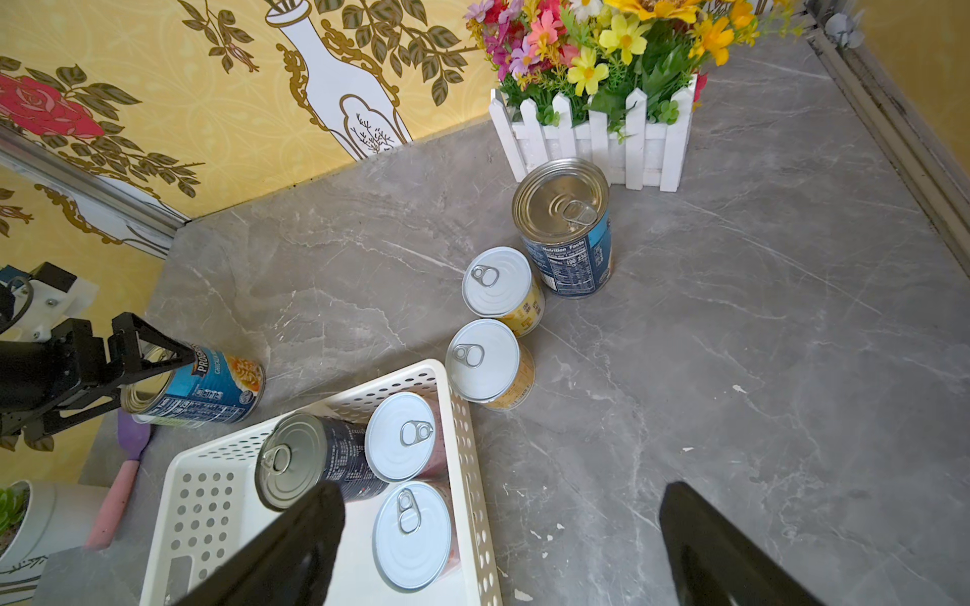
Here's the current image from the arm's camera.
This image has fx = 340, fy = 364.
### What lateral correction lines the TCP up with the white-lidded short can located at (503,295)?
right by 0.8 cm

